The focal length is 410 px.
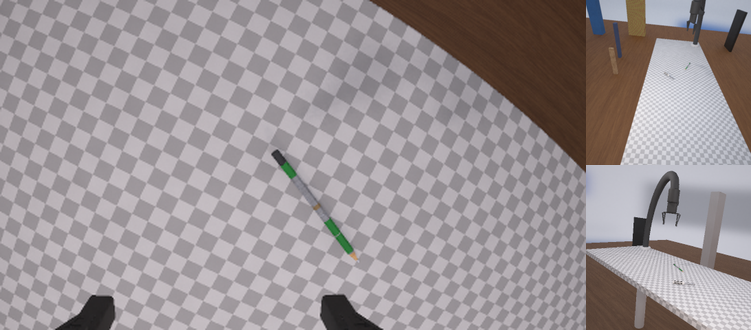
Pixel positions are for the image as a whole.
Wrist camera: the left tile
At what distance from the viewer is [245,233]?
14.68 inches

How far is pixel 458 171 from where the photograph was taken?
40.0cm

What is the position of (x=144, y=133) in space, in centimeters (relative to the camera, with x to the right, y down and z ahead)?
(-13.1, -2.8, 34.5)

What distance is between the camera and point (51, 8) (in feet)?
1.03

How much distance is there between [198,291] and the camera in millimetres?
374

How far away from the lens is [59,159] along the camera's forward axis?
1.098ft

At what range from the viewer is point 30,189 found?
0.33m

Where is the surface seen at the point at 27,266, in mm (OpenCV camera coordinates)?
(-264, 103, 342)

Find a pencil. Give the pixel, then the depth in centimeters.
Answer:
(313, 203), 37.2 centimeters

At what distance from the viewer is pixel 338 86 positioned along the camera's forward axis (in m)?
0.37

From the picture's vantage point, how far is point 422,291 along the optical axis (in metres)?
0.41
